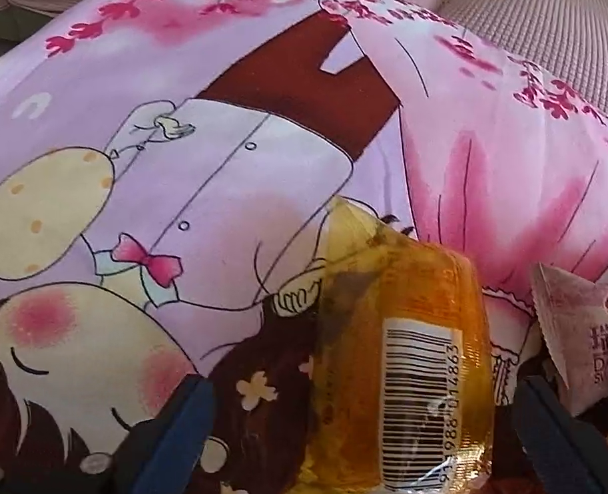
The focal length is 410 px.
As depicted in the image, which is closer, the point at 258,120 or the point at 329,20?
the point at 258,120

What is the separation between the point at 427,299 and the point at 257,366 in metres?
0.062

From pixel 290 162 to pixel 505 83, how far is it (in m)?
0.170

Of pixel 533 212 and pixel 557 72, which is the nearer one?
pixel 533 212

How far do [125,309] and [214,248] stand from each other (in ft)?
0.126

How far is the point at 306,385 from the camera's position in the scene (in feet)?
0.440

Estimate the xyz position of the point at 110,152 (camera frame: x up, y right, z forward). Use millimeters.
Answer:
(40, -82, 155)

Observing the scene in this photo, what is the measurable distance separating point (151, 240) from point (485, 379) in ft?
0.394

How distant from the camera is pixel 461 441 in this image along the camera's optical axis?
9.4cm

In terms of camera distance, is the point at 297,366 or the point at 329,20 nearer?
the point at 297,366

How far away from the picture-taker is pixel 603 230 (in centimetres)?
18.6

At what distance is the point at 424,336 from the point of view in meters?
0.103

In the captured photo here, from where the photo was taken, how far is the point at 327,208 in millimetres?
158

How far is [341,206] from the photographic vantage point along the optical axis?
0.497 ft

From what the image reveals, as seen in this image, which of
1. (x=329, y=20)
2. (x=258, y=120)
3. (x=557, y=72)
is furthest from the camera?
(x=557, y=72)

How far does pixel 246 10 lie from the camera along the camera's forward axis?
220mm

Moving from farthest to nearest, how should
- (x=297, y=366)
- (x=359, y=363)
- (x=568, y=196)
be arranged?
(x=568, y=196) > (x=297, y=366) > (x=359, y=363)

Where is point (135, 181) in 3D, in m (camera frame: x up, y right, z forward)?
(0.026, -0.067, 0.150)

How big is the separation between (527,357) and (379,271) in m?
0.087

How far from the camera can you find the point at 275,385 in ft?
0.435

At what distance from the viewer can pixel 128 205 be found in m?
0.145

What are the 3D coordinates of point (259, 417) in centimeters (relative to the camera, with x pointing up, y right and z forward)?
(-5.7, -1.6, 12.8)

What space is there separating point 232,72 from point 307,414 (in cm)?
15.7
